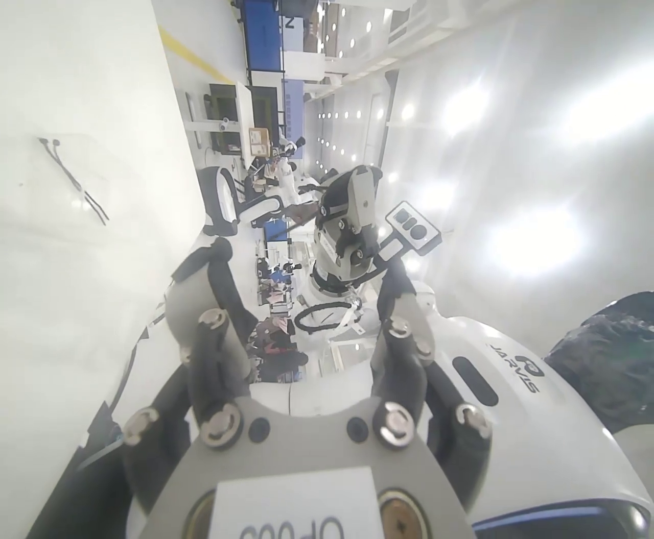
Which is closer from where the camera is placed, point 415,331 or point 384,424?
point 384,424

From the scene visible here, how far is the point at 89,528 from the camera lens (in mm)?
357

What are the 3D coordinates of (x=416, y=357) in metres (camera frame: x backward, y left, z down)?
(-0.081, -0.036, 0.032)

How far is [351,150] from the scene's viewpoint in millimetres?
6471

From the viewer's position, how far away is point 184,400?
3.19 inches

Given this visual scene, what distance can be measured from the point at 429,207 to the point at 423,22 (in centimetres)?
318.3

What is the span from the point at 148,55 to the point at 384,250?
0.537 m

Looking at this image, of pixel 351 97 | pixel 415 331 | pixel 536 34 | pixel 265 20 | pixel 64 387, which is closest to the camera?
pixel 415 331

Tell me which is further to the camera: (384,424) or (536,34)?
(536,34)

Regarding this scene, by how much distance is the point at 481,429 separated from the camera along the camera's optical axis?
72mm

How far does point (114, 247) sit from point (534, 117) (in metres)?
4.576

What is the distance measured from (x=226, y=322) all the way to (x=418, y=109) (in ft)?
20.065

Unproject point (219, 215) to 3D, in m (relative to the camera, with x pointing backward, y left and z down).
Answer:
(-2.303, 0.956, -0.533)

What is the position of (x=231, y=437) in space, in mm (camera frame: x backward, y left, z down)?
(-58, 21, 43)

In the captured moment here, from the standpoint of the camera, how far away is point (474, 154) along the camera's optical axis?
3.704m

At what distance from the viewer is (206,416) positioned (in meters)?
0.068

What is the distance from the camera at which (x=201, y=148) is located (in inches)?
100.25

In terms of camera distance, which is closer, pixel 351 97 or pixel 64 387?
pixel 64 387

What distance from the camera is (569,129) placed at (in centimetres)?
267.9

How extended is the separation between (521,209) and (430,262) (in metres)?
1.680

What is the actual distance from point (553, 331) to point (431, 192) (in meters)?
2.871

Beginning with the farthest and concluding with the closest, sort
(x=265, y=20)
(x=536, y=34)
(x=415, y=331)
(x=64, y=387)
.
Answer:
(x=265, y=20), (x=536, y=34), (x=64, y=387), (x=415, y=331)

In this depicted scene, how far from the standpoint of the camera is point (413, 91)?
4.853m
